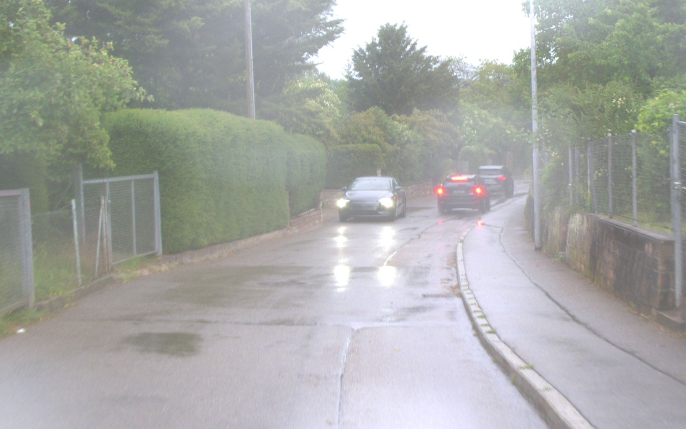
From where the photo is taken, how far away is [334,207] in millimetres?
43927

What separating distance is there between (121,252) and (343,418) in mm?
11355

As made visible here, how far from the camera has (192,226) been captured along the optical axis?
79.6 ft

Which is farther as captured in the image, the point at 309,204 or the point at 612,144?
the point at 309,204

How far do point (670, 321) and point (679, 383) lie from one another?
3700 mm

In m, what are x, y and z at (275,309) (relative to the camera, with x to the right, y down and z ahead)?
(-0.77, 1.07, 15.23)

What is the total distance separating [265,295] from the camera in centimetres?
1678

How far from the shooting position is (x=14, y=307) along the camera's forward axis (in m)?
13.8

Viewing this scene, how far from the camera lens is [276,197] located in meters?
32.6

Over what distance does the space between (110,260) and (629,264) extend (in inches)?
304

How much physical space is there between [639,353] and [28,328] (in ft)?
19.7

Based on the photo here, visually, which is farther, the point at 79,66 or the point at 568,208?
the point at 568,208

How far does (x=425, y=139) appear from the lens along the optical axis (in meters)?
63.3

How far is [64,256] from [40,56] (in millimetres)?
2818

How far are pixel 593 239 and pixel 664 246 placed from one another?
6072 mm

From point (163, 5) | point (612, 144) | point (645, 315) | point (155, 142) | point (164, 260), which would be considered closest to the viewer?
point (645, 315)

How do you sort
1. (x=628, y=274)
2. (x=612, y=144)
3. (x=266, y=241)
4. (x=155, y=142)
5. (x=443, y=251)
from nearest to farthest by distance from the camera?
(x=628, y=274), (x=612, y=144), (x=155, y=142), (x=443, y=251), (x=266, y=241)

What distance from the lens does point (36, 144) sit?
20.3m

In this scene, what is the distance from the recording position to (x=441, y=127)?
209 ft

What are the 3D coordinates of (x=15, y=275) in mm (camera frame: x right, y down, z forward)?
(-3510, 648, 14252)

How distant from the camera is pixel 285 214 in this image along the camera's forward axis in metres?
34.3

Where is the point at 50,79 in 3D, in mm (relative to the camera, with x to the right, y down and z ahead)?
(-3782, -1740, 17199)
